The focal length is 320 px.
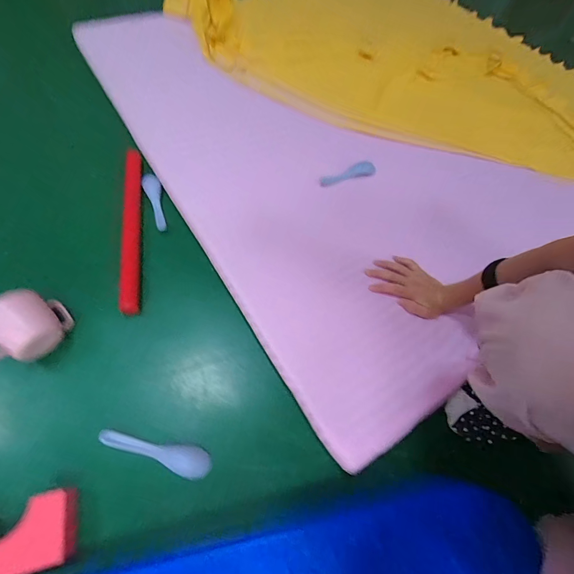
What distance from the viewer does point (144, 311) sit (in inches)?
21.40

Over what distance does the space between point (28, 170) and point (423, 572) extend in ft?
3.449

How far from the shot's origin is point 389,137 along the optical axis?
0.787m

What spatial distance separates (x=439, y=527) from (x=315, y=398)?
7.97 inches

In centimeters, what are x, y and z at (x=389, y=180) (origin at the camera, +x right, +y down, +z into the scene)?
(23.3, -24.3, 72.4)

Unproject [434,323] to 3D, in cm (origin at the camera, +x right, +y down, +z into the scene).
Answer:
(25.0, 6.2, 54.1)

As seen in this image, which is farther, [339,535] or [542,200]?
[542,200]

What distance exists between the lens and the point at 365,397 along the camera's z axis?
467 millimetres

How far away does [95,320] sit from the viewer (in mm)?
522

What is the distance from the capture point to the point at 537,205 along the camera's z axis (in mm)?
732

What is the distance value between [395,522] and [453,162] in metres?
0.727

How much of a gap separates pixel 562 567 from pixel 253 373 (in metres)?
0.396

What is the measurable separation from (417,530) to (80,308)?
1.870 ft

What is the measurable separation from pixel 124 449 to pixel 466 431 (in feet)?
1.585

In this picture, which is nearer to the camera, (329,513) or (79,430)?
(329,513)

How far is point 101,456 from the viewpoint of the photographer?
0.433 meters

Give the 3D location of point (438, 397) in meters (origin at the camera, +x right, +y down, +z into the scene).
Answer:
(0.223, 0.162, 0.469)

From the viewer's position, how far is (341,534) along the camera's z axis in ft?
1.207

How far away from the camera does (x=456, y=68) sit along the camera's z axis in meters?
1.009

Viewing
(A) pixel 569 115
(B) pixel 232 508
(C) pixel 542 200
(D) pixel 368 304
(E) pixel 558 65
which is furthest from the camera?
(E) pixel 558 65

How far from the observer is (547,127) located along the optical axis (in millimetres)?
949

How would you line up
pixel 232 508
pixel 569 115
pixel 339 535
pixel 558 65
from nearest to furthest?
1. pixel 339 535
2. pixel 232 508
3. pixel 569 115
4. pixel 558 65
